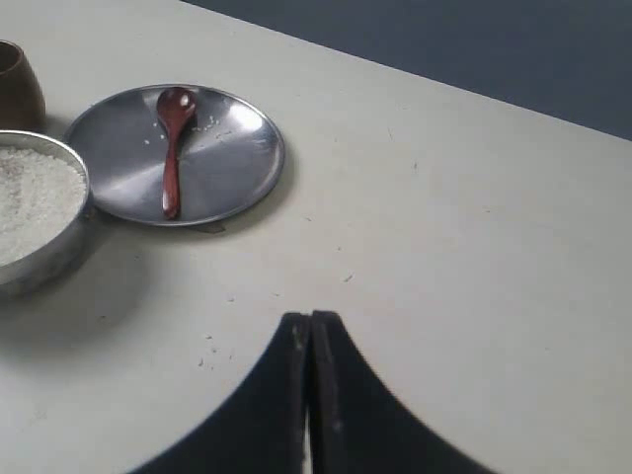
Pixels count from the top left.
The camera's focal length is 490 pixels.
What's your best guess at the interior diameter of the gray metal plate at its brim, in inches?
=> 7.1
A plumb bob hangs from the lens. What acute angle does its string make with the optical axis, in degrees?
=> 41
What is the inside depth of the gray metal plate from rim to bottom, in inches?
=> 0.5
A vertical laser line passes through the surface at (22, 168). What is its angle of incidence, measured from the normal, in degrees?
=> 19
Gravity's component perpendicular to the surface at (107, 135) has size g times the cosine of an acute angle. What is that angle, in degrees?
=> 17
